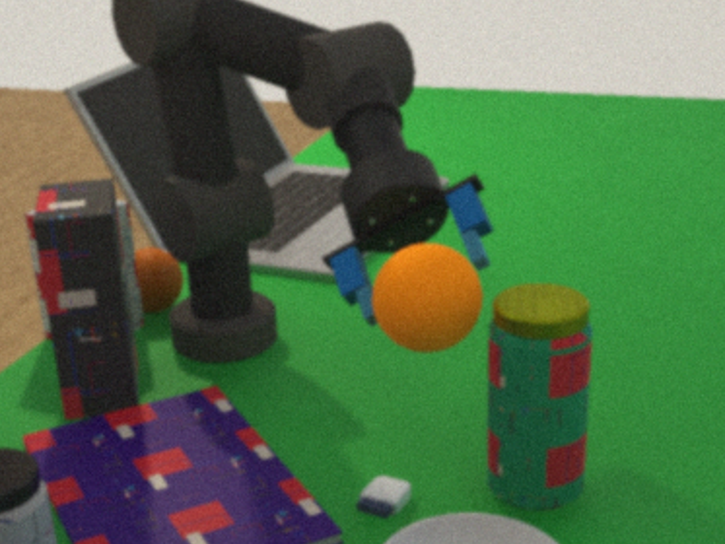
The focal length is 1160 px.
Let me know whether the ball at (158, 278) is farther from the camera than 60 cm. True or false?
true
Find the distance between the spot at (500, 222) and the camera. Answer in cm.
135.6 cm
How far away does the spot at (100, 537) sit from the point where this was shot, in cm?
78.6 cm
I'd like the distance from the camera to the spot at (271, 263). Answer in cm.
123.5 cm
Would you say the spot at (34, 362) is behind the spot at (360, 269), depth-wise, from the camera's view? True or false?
true
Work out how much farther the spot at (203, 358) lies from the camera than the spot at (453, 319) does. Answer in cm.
25.3 cm
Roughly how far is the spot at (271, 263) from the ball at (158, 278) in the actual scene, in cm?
15.4 cm
